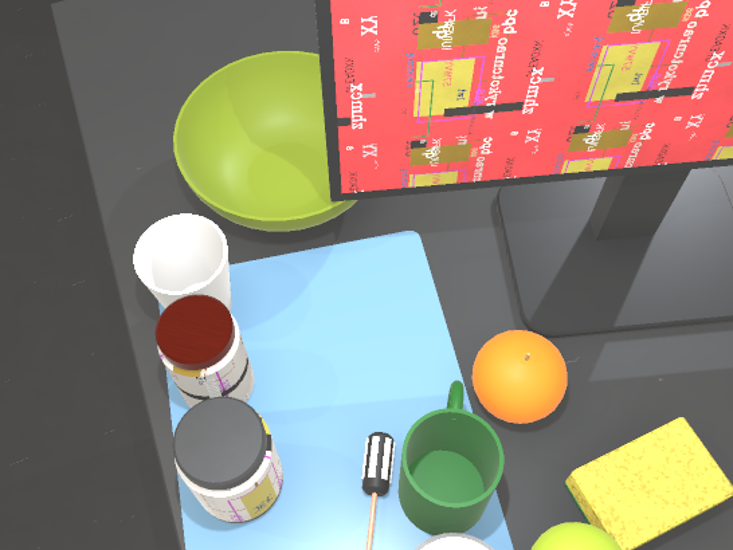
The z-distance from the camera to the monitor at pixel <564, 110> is 58.0 centimeters.
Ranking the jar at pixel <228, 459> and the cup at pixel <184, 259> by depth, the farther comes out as the cup.
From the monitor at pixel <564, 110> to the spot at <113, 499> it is 130.3 centimeters.
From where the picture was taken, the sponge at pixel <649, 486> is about 62.8 centimeters away.
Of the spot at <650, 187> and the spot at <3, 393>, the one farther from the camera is the spot at <3, 393>.
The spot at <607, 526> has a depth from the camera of 61.4 centimeters.
